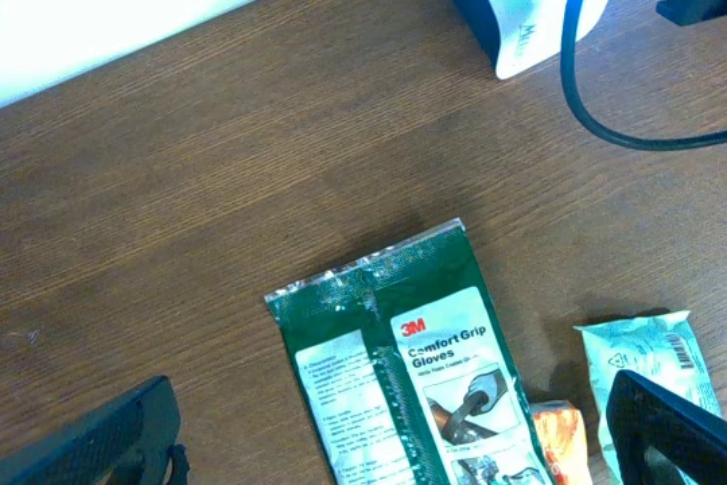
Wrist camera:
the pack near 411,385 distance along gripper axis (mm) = 135
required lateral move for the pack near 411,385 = right
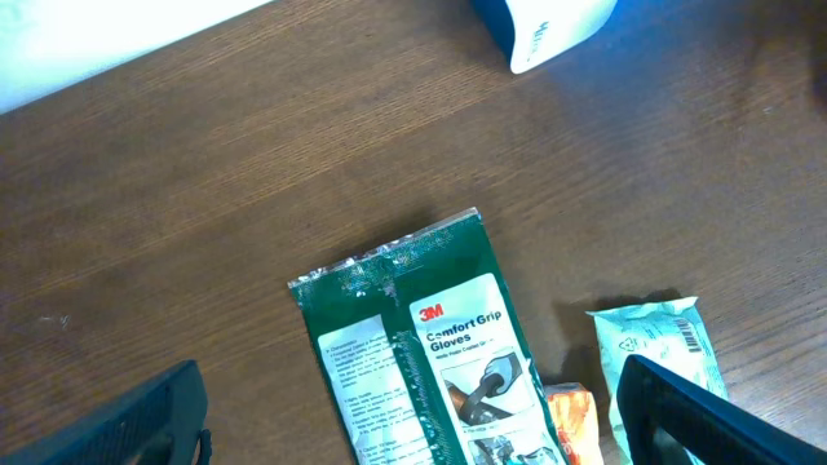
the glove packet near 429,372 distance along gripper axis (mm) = 133
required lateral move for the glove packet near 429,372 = right
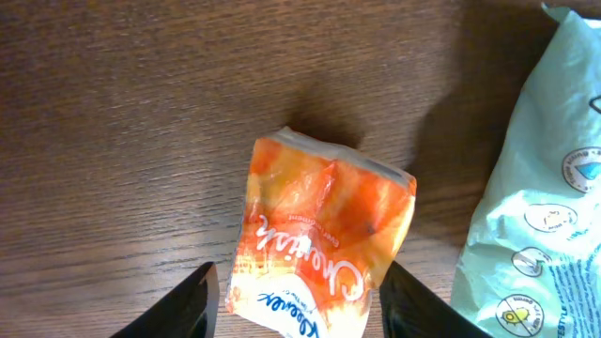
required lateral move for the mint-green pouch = right
